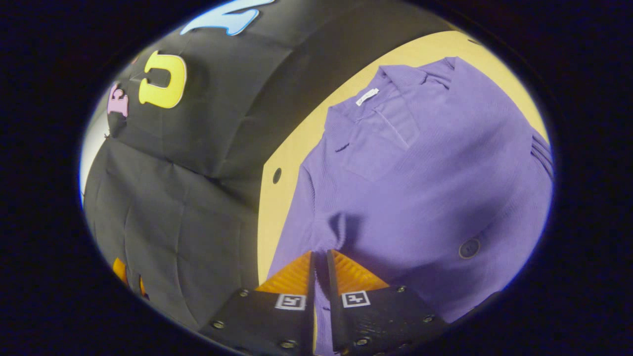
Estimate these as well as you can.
Tell me how far into the scene the spot at pixel 293,110 sits, measured from the camera. (in centimeters) -> 45.3 cm
Judge whether the spot at pixel 301,288 lies more than 20 cm away from the camera. -> No
what is distance of the spot at pixel 408,113 to the camera
(in centimeters) -> 18.9 cm
